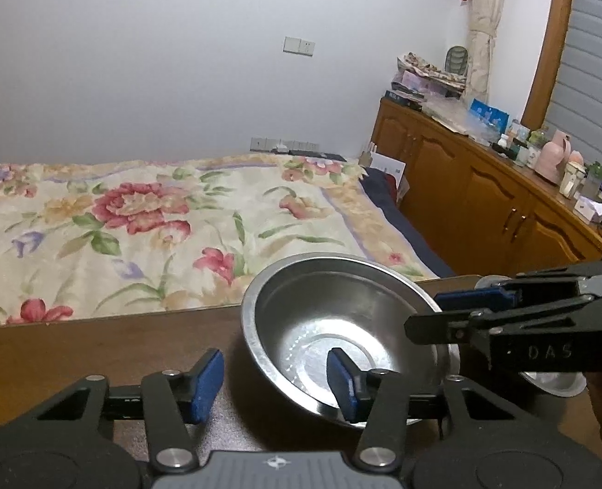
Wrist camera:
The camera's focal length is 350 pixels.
Not the pixel distance, the real one: how far is point column 541, row 262 from point column 276, row 54 in m? Format: JSON -> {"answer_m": 1.58}
Not the pixel distance, the real one: how far is point column 388, row 41 from point column 336, row 192 in m? Format: JSON -> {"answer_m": 1.32}
Not the pixel distance, the real one: how far is point column 413, row 164 from point column 439, row 55 in m? Format: JSON -> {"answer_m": 0.88}
Tell me which of point column 388, row 41 and point column 336, row 192 is more distant from the lens. Format: JSON -> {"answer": "point column 388, row 41"}
How far does point column 413, row 164 lie from the point of view of this shot in m? Format: JSON -> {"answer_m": 1.77}
Range to point column 276, row 54 in m? Format: JSON -> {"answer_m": 1.65}
Can you tell how far point column 541, row 262 is from the camera in m? Format: JSON -> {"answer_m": 1.07}
Tell me how far into the scene point column 439, row 55 sits, measured from the camera. Measure in m. Format: JSON -> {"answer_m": 1.89}
